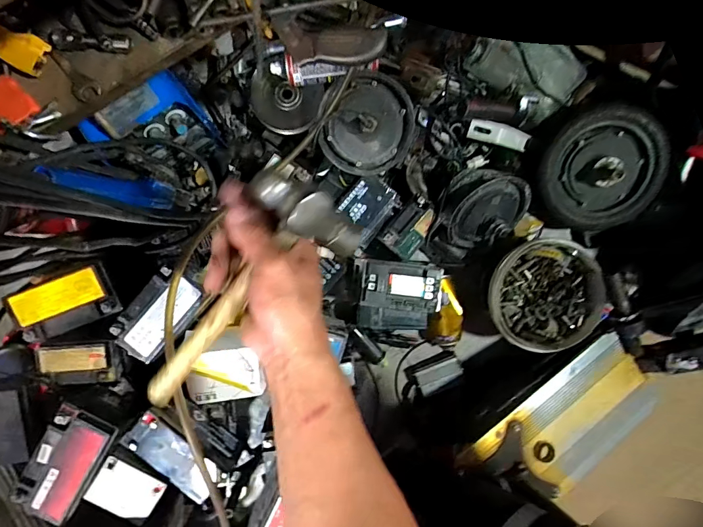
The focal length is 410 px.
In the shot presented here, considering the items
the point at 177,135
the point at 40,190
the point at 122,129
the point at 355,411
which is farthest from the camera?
the point at 177,135

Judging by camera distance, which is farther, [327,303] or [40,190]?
[327,303]

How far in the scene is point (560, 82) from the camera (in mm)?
749

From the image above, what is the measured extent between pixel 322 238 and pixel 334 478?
0.610ft

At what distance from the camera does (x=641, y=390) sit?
2.494 feet

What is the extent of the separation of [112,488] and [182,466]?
98 mm

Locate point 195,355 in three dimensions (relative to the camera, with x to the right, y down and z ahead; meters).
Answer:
(-0.139, 0.082, 0.361)

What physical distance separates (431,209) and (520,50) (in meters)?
0.348

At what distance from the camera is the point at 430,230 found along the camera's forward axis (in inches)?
29.09

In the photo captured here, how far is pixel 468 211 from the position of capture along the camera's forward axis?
0.760 m

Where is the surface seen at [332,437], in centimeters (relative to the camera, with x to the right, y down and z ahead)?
(-1.4, 12.7, 29.6)

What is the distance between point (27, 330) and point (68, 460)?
0.204 metres

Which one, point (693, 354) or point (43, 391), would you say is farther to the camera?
point (693, 354)

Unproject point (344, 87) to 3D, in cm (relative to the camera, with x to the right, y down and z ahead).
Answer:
(-1.2, -30.1, 69.5)

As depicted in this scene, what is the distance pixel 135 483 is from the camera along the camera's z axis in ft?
1.887

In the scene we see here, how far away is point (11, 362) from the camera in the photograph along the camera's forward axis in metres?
0.672

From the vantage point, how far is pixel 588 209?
0.807 metres

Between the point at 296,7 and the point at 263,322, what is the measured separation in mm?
363

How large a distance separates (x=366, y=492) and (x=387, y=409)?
62.8 centimetres

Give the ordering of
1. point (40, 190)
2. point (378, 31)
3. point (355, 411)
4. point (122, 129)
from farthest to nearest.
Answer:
point (122, 129) → point (378, 31) → point (40, 190) → point (355, 411)

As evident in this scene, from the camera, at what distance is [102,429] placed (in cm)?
55.6

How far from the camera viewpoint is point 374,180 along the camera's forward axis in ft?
2.506

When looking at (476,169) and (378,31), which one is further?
(476,169)
